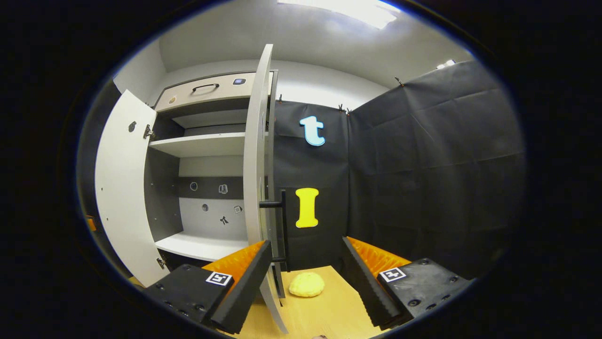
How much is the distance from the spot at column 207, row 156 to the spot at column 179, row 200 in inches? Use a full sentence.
The Euclidean distance from the spot at column 207, row 156 to the spot at column 179, row 200 measures 11.9 in.
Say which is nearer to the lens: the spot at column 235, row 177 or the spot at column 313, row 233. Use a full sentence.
In the depth comparison of the spot at column 235, row 177 and the spot at column 313, row 233, the closer one is the spot at column 235, row 177.
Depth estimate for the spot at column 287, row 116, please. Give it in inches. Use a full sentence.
In this image, the depth of the spot at column 287, row 116 is roughly 45.5 in.
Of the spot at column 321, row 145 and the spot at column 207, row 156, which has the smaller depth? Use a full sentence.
Out of the spot at column 321, row 145 and the spot at column 207, row 156, closest to the camera is the spot at column 207, row 156.
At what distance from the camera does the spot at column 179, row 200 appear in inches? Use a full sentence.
The spot at column 179, row 200 sits 22.1 in from the camera.
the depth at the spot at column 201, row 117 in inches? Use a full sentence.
In this image, the depth of the spot at column 201, row 117 is roughly 20.6 in.
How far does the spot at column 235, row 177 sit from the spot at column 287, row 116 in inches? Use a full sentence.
As the crow flies, the spot at column 287, row 116 to the spot at column 235, row 177 is 30.7 in.
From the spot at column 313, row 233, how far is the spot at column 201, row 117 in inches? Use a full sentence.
The spot at column 313, row 233 and the spot at column 201, row 117 are 44.7 in apart.
